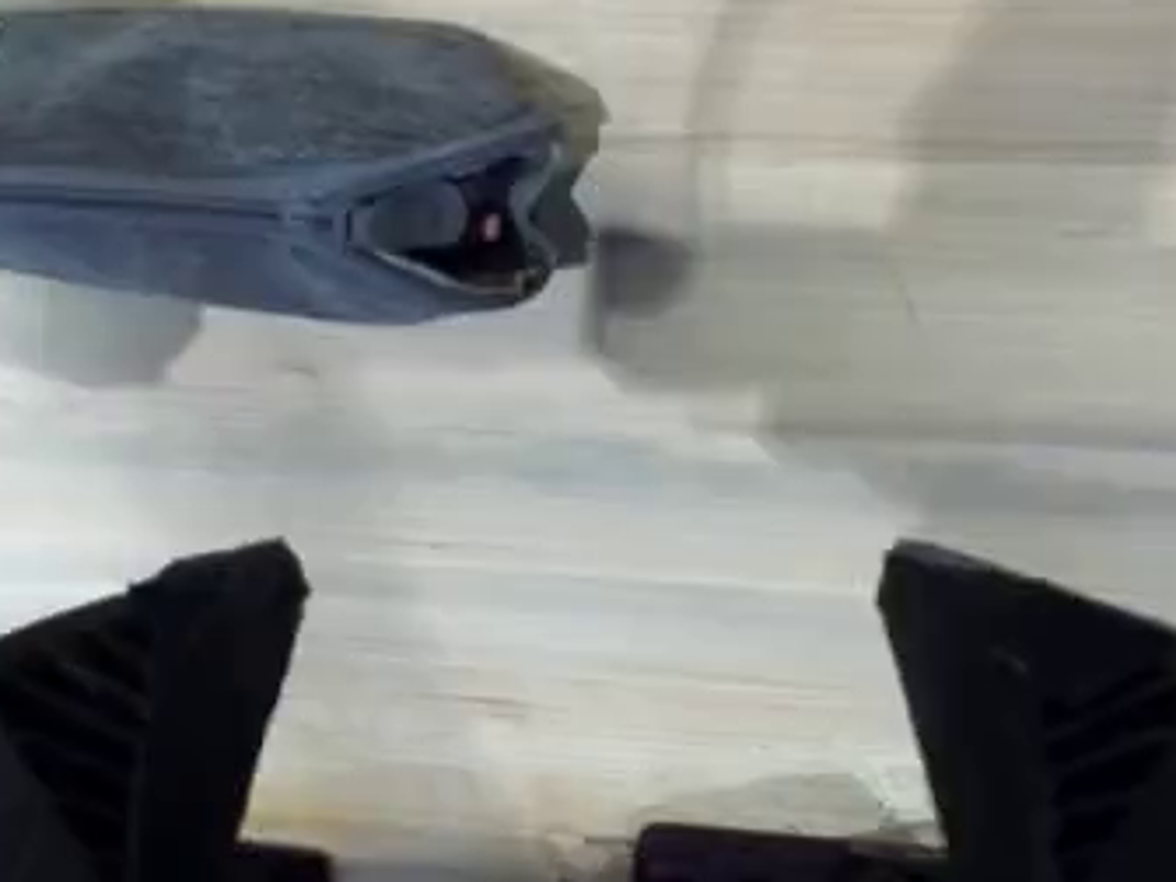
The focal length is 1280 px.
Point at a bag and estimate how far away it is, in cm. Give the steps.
Location: (295, 162)
Edges: (159, 293), (184, 11)
Apparent size = √((184 - 159)² + (293 - 11)²) = 283 px
Real size ≈ 8.1 cm
Distance from the camera = focal length · real size / apparent size = 1280 · 8.1 / 283 = 36.6 cm
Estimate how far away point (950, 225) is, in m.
0.39
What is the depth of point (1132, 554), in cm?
41.6
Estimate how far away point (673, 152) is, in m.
0.40
